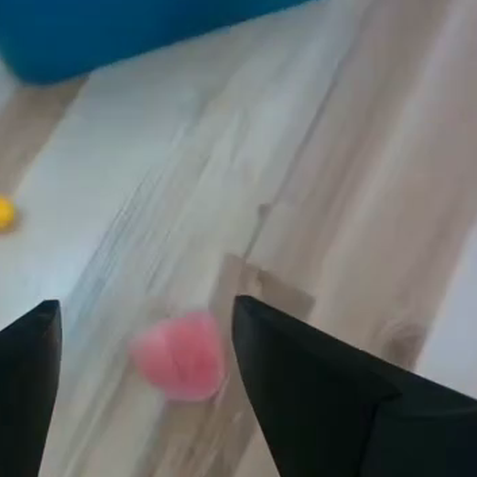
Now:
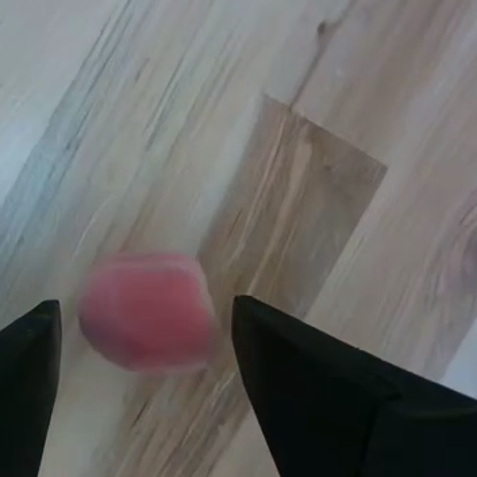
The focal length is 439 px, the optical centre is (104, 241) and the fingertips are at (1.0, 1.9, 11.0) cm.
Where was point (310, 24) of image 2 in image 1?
[251, 207]
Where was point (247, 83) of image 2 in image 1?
[214, 244]
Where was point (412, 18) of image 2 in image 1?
[321, 201]
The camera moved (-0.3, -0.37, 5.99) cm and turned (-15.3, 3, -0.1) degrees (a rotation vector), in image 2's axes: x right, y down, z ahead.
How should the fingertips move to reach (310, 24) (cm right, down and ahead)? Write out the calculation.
In image 1: (251, 207)
Lens distortion: small
With the camera's turn undone = (251, 207) rotated by (15.3, -3, 0.1) degrees = (234, 85)
Shift in x = 234 - 310 = -76 px
Pixels from centre = 234 - 104 = 130 px
Depth = (focal length * move right - pixels from centre * move ahead) / shift = (439 * (-0.3) - 130 * 5.99) / (-76) = (-131.7 - 778.7) / (-76) = -910.4 / (-76) = 12.0 cm
Right of the camera = (x - centre x) * depth / focal length = (310 - 104) * 12.0 / 439 = 5.6 cm
Down from the camera = (y - centre y) * depth / focal length = (24 - 241) * 12.0 / 439 = -5.9 cm
From the fingertips = (right, down, depth) - fingertips = (5.6, -5.9, 12.0) - (1.0, 1.9, 11.0) = (4.6, -7.8, 1.0) cm
Would closing now pinch that exact spot? no
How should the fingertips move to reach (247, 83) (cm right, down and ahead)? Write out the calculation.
In image 1: (214, 244)
Lens distortion: small
With the camera's turn undone = (214, 244) rotated by (15.3, -3, 0.1) degrees = (193, 125)
Shift in x = 193 - 247 = -54 px
Pixels from centre = 193 - 104 = 89 px
Depth = (focal length * move right - pixels from centre * move ahead) / shift = (439 * (-0.3) - 89 * 5.99) / (-54) = (-131.7 - 533.11) / (-54) = -664.81 / (-54) = 12.3 cm
Right of the camera = (x - centre x) * depth / focal length = (247 - 104) * 12.3 / 439 = 4.0 cm
Down from the camera = (y - centre y) * depth / focal length = (83 - 241) * 12.3 / 439 = -4.4 cm
From the fingertips = (right, down, depth) - fingertips = (4.0, -4.4, 12.3) - (1.0, 1.9, 11.0) = (3.0, -6.3, 1.3) cm
Would closing now pinch that exact spot? no
